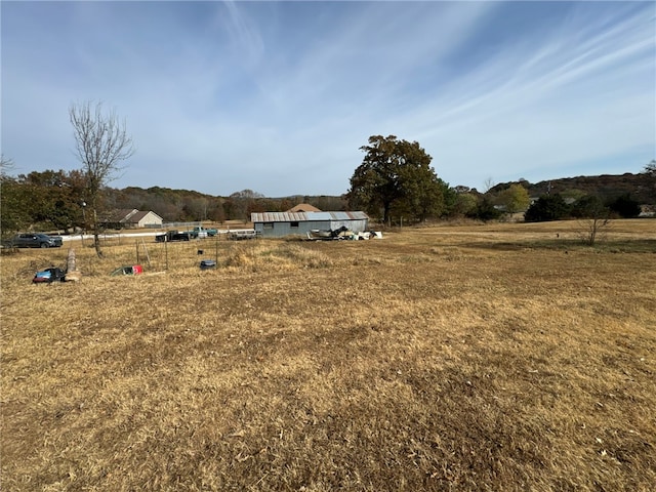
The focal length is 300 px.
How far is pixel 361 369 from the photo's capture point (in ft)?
12.4

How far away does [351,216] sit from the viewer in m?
33.9

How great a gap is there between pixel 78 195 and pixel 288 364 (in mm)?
21866

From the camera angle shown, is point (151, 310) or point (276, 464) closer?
point (276, 464)

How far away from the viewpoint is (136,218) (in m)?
64.9

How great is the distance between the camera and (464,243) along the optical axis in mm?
20125

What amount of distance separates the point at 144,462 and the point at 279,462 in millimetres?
1074

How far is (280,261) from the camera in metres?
11.9

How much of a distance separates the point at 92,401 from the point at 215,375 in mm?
1236

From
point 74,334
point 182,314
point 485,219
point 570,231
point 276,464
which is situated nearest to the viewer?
point 276,464

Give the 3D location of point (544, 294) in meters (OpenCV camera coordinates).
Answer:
(5.23, 1.17, 7.14)

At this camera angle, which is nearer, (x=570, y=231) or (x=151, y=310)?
(x=151, y=310)

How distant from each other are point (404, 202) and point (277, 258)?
29920 mm

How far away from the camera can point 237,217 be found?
7562cm

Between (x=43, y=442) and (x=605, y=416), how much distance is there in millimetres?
5160

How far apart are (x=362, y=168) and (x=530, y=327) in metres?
35.9

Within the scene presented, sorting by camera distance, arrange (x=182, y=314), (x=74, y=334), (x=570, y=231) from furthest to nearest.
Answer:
1. (x=570, y=231)
2. (x=182, y=314)
3. (x=74, y=334)

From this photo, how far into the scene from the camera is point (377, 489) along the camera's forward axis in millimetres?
2115

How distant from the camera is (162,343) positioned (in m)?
4.59

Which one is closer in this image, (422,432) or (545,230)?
(422,432)

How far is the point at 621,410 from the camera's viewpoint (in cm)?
291

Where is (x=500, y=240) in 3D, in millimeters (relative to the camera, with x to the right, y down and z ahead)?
(12530, -409, 21469)

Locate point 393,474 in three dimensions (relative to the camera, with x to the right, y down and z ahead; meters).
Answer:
(0.49, 1.73, 2.24)
